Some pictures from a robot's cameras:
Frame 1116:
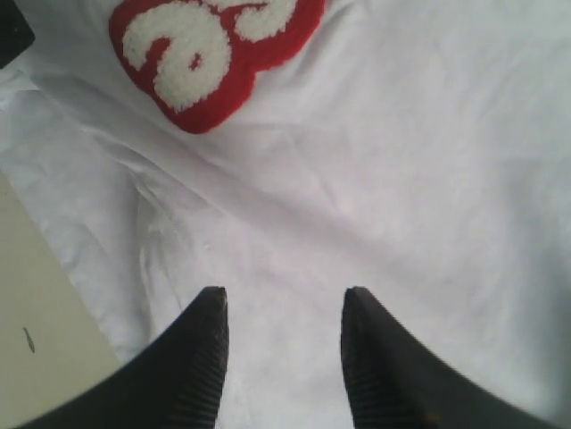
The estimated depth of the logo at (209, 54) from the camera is one hundred eighty-four millimetres.
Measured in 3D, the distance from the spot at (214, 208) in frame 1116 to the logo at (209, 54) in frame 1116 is sixty-four millimetres.
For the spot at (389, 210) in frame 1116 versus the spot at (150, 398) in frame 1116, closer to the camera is the spot at (150, 398) in frame 1116.
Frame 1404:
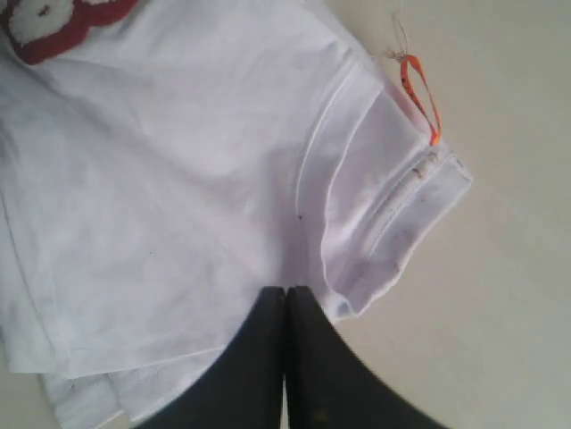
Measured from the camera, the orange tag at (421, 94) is two hundred fifty-two millimetres away.
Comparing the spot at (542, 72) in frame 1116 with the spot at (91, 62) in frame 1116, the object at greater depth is the spot at (91, 62) in frame 1116.
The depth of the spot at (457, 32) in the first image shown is one hundred sixty-three millimetres.
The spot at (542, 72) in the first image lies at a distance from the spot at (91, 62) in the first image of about one hundred ninety millimetres.
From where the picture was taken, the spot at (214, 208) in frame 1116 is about one hundred eighty-four millimetres away.
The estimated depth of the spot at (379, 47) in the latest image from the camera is two hundred fifty-three millimetres.
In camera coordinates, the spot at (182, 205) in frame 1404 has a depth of two hundred twenty-seven millimetres.
